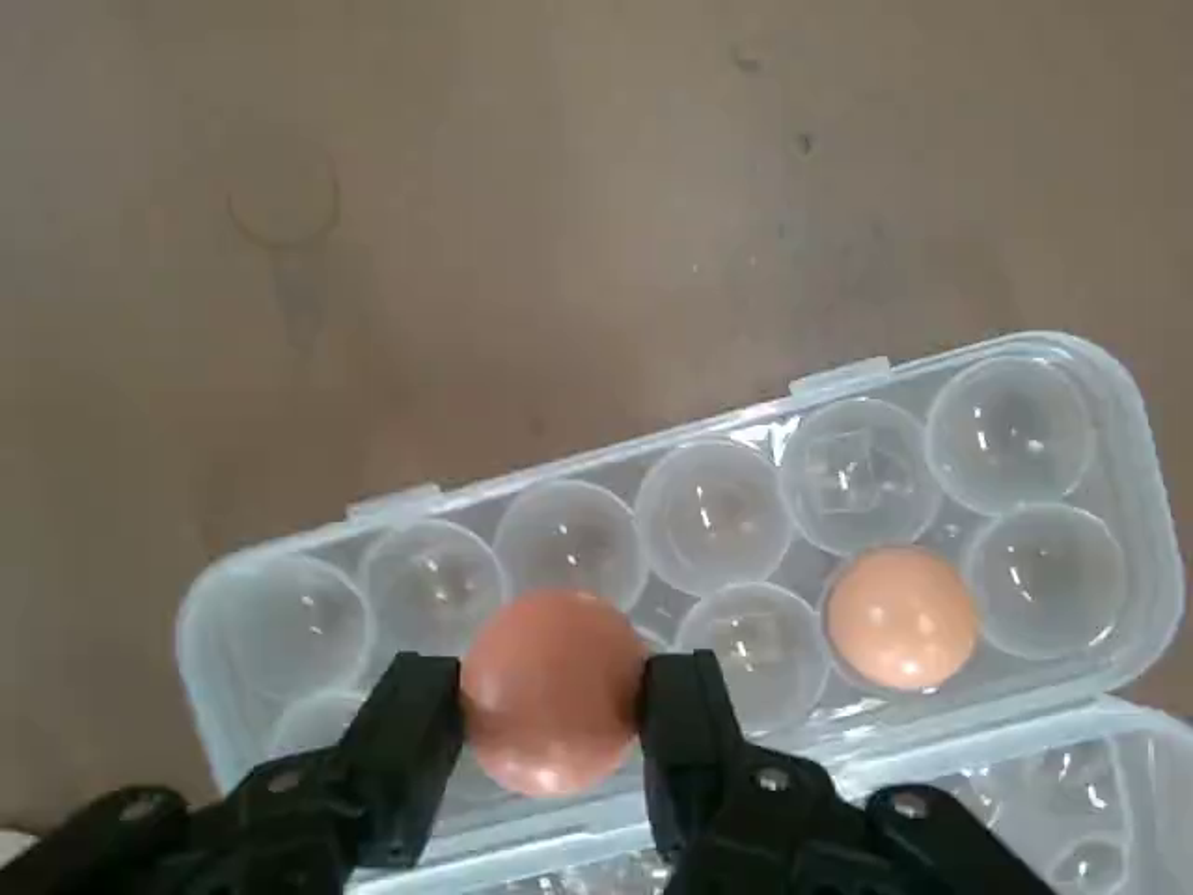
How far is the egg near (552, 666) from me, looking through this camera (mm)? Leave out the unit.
124
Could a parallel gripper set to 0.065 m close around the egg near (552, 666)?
Yes
